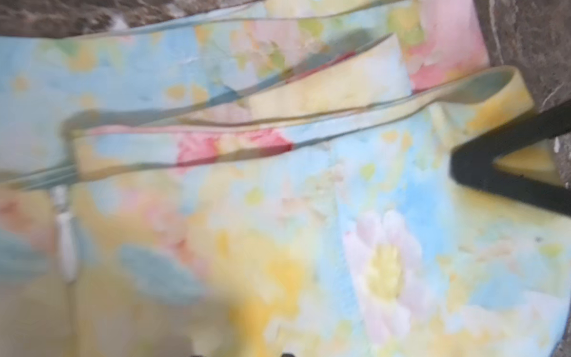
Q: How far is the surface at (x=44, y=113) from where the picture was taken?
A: Approximately 10 centimetres.
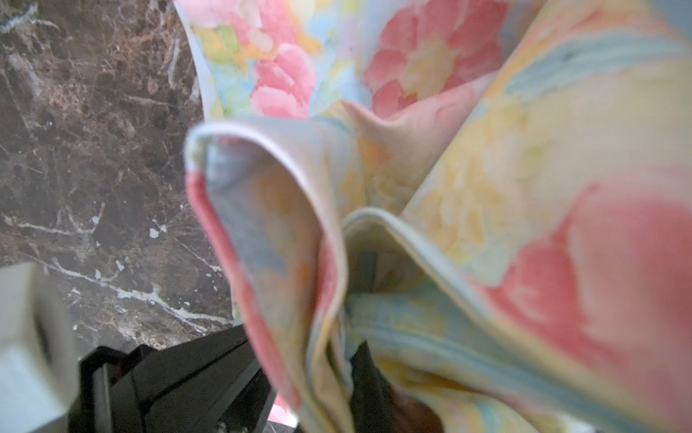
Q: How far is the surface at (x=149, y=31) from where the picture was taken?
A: Approximately 13 centimetres.
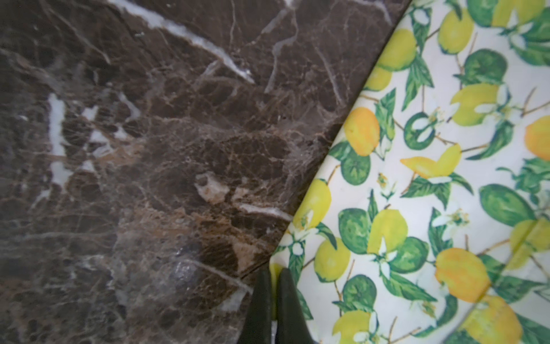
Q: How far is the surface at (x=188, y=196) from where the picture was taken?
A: Approximately 10 centimetres.
